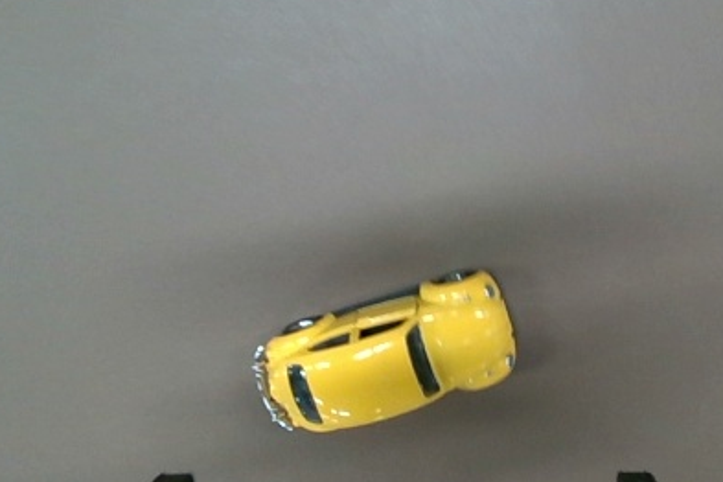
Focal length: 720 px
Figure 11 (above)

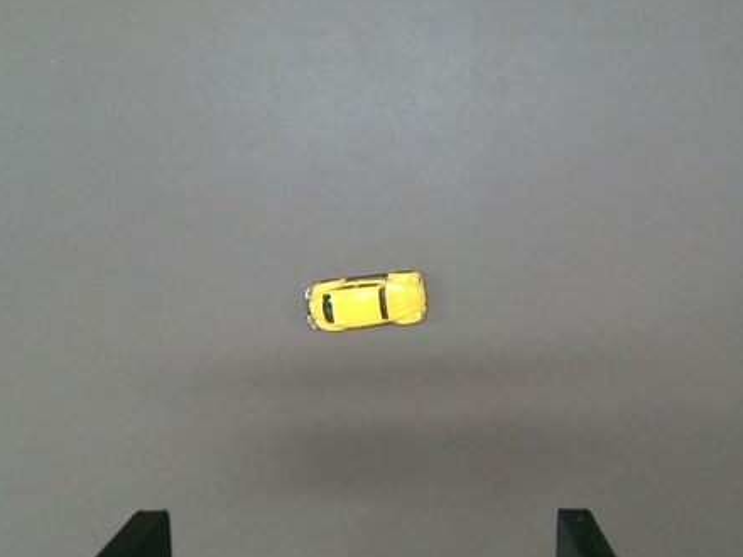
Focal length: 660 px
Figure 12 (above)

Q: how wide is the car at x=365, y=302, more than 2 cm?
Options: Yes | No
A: Yes
